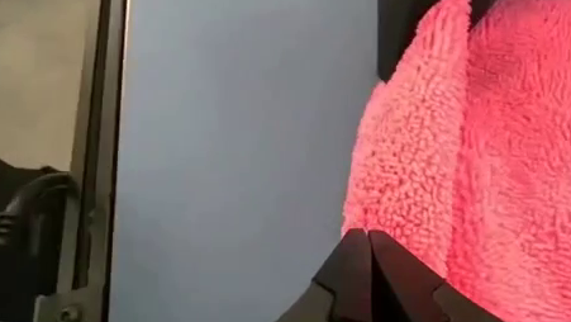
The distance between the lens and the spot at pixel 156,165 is 20.2 centimetres.
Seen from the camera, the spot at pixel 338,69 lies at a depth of 21.0 centimetres.
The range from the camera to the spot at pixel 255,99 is 21.2 centimetres.
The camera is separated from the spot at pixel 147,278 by 17.0 centimetres.
